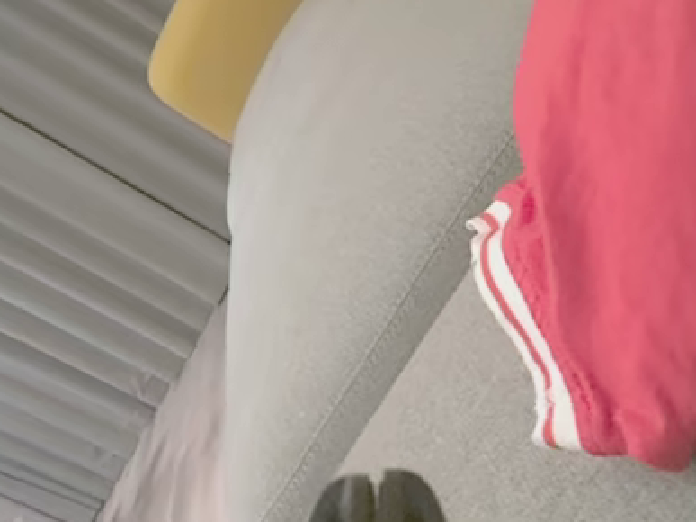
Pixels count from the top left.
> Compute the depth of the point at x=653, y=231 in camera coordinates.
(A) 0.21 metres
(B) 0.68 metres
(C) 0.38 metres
A
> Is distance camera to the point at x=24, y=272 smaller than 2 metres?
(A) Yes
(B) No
B
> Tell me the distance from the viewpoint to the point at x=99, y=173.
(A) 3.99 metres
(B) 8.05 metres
A
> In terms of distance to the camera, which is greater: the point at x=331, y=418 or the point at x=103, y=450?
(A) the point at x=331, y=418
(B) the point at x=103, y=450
B
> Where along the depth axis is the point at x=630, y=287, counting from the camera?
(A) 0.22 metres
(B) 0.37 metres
A
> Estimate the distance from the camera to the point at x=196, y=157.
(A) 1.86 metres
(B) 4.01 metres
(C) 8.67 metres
B
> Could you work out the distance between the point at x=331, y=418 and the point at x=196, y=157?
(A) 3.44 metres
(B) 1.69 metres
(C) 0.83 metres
A
